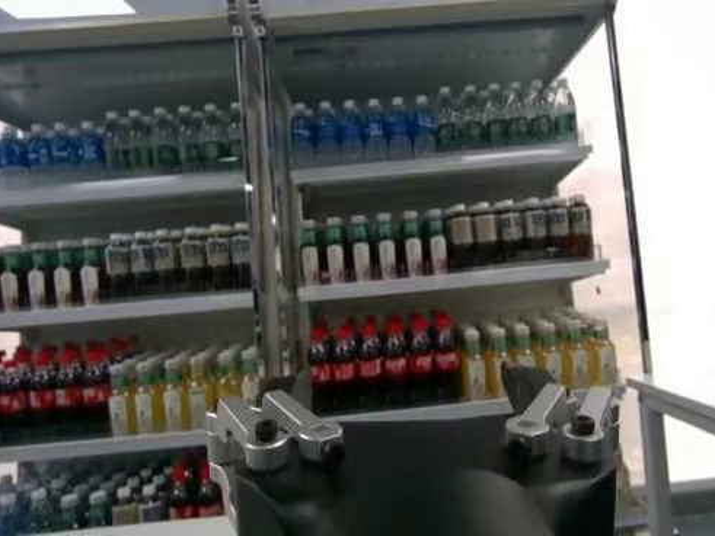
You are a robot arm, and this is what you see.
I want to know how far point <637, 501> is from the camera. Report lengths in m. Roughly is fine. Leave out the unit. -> 1.3
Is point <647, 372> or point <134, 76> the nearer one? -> point <647, 372>
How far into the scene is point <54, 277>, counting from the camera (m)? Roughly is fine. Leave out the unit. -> 1.4
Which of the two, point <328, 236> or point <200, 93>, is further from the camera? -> point <200, 93>
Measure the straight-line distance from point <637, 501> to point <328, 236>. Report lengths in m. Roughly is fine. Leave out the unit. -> 1.1
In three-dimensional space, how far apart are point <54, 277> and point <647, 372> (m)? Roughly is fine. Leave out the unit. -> 1.6
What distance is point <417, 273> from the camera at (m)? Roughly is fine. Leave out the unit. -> 1.4
